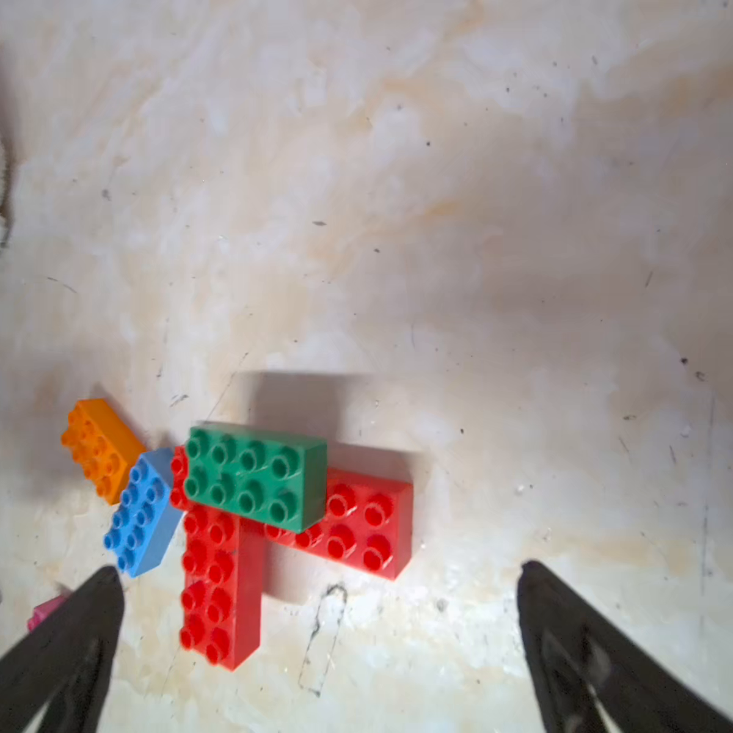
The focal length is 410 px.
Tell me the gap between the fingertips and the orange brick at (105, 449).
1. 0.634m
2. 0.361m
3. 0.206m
3
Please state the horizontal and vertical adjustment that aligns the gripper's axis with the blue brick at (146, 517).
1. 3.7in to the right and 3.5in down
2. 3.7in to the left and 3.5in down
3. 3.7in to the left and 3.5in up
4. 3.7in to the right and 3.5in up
2
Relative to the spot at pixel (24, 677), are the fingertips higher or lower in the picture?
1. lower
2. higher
2
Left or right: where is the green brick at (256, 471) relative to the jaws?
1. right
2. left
2
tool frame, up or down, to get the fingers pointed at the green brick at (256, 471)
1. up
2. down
2
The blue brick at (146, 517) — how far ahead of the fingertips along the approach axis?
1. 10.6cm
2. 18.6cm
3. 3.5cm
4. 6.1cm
1
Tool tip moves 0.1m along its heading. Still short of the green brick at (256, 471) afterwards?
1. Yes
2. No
2
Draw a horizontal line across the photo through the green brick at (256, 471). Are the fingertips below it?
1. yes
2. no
1
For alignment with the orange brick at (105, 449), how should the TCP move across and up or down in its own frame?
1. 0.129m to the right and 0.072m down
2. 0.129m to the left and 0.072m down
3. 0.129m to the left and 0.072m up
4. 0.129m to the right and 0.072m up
2
